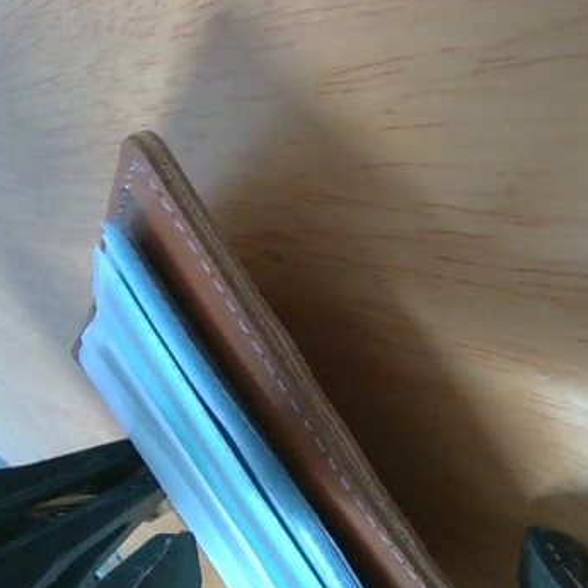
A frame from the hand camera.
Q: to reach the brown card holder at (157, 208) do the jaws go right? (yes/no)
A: no
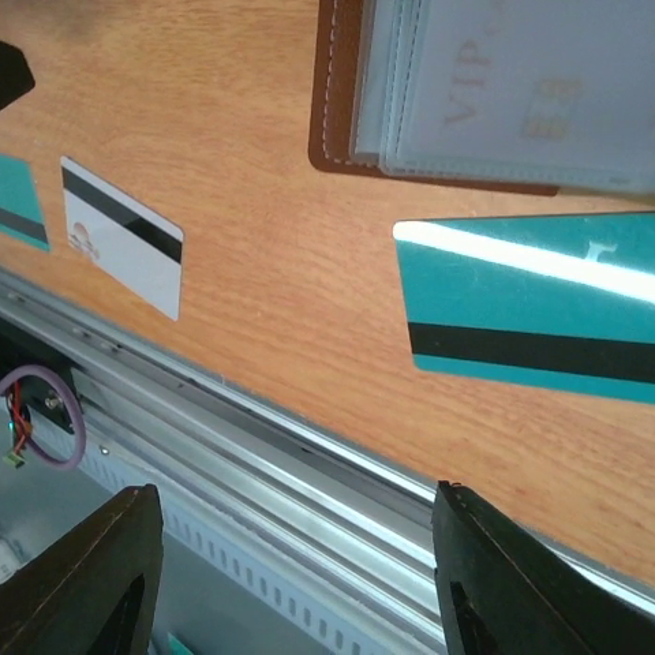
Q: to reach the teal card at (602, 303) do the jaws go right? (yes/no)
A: yes
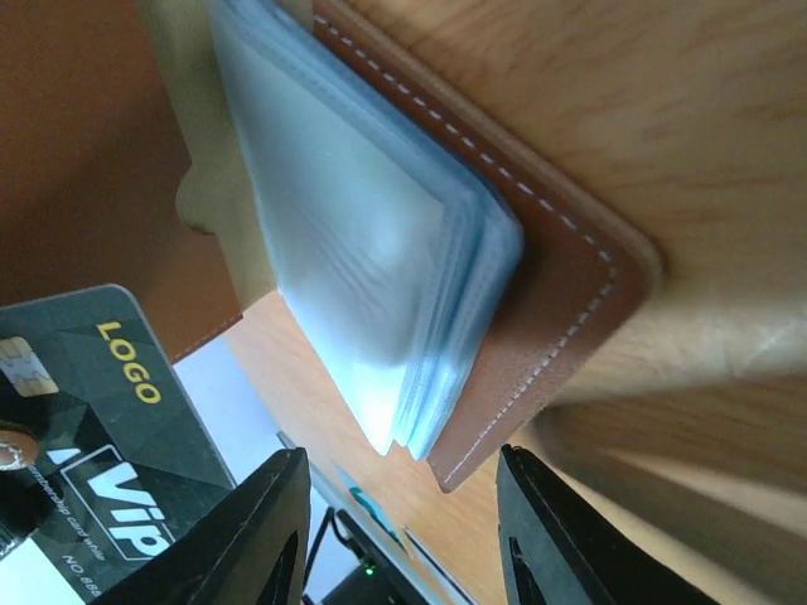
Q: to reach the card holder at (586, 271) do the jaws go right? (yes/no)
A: yes
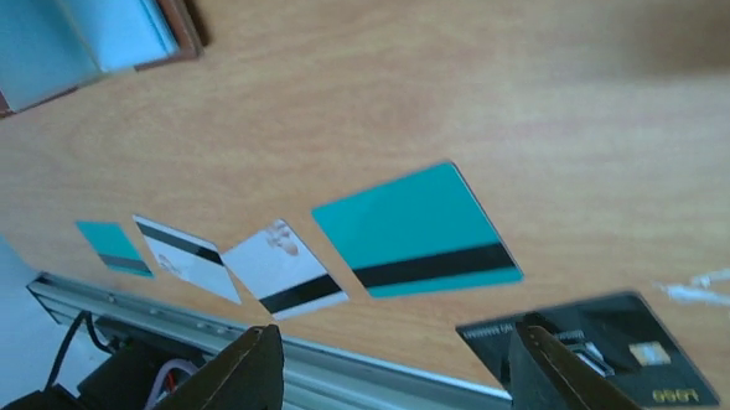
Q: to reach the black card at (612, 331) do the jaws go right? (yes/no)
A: yes
